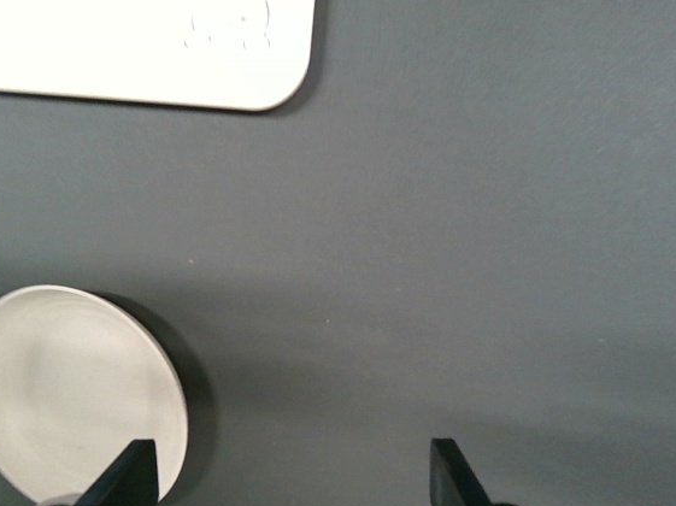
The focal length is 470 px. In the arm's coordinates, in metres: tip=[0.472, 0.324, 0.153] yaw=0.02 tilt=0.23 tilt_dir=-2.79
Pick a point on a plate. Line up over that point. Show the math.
Plate: at (69, 388)
Spot straight below the gripper: (349, 331)
Gap right in the image ~ -0.231 m
Gap up in the image ~ -0.058 m
Image right, in the arm's axes = (cos(yaw), sin(yaw)) = (cos(0.02), sin(0.02)) = (1.000, 0.020)
Image up, in the arm's axes = (-sin(yaw), cos(yaw)) = (-0.020, 1.000)
Move = gap right * image right + gap up * image up = -0.231 * (1.000, 0.020) + (-0.058) * (-0.020, 1.000) = (-0.230, -0.063) m
Goal = tip + move = (0.472, 0.324) + (-0.230, -0.063) = (0.242, 0.261) m
Length of the move = sqrt((-0.230)**2 + (-0.063)**2) = 0.238 m
Lined up to begin with (within 0.02 m)? 0.238 >= 0.02, so no
